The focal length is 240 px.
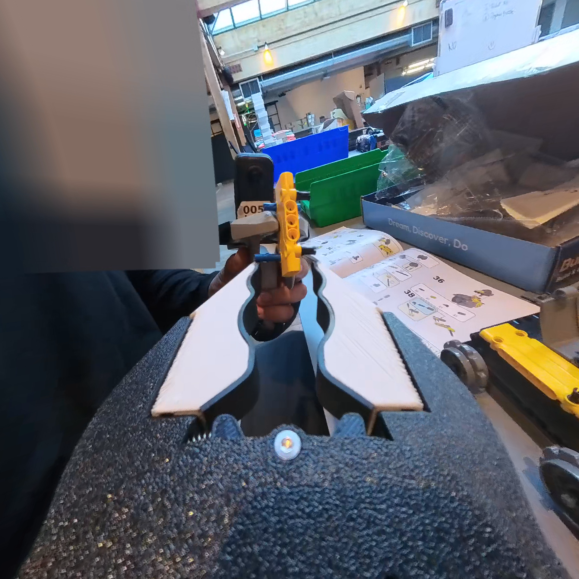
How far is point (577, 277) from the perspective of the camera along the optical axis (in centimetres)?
24.5

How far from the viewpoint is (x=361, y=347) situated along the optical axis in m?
0.080

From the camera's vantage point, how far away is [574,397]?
0.433ft

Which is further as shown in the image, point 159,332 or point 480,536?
point 159,332

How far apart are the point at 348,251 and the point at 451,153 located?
0.209m

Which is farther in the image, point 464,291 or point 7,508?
point 464,291

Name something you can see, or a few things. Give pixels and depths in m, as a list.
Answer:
- blue-grey box (454,247): 0.318 m
- open instruction booklet (407,282): 0.308 m
- yellow-and-black partly built model (526,360): 0.158 m

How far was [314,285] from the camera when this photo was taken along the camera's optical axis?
131 millimetres

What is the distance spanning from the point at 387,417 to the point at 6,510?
20.9cm

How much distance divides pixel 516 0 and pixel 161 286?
3683 mm

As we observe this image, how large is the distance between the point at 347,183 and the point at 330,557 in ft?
1.852

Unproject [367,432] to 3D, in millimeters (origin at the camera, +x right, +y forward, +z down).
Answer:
(21, 66, 39)

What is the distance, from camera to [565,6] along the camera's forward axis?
3.951 metres

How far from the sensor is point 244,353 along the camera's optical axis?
7.8 cm

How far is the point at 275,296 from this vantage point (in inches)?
9.35

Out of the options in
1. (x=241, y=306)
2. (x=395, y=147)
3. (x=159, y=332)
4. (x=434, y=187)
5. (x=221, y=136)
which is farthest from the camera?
(x=221, y=136)

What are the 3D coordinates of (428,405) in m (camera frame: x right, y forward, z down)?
(0.037, 0.064, 0.030)

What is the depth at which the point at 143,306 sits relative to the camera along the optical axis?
30.5 centimetres
